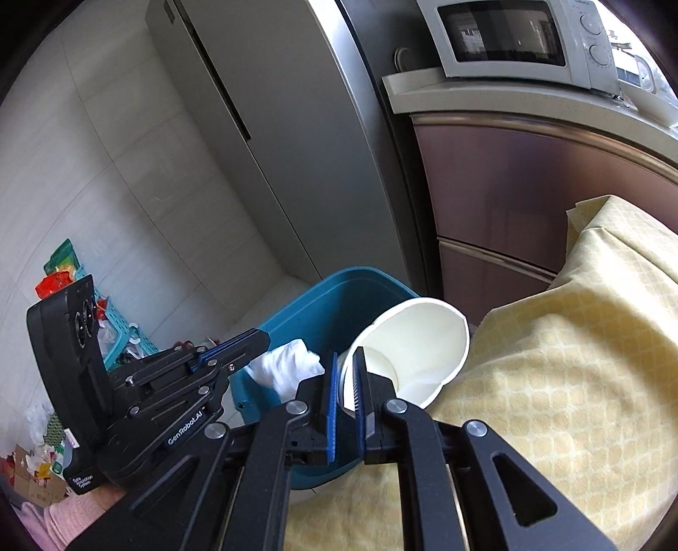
The estimated depth of the point at (x=456, y=440) from the camera is 6.6 cm.
distance from the point at (x=145, y=233) to the point at (x=512, y=116) is roughly 134.9 cm
In the comparison between the point at (x=308, y=250) and the point at (x=205, y=369), the closer to the camera is the point at (x=205, y=369).
As far as I can tell, the point at (x=471, y=162) is 41.2 cm from the camera.
The estimated distance from the point at (x=471, y=162) to the point at (x=243, y=82) is 61.6 cm.
The camera sees the point at (x=512, y=116) at a depth of 28.2 cm.
The estimated distance from the point at (x=308, y=250) to the point at (x=456, y=440) is 101.6 cm.
